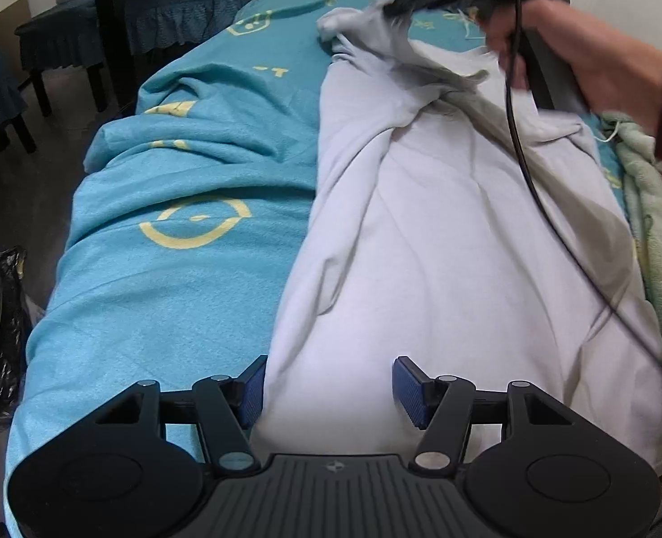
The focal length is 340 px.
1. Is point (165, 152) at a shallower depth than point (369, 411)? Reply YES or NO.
NO
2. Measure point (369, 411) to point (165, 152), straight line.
approx 23.5 cm
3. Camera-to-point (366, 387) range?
I'd say 14.6 cm.
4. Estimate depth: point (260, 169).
About 21.3 cm.
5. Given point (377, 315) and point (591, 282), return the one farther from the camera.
Point (591, 282), I'd say.
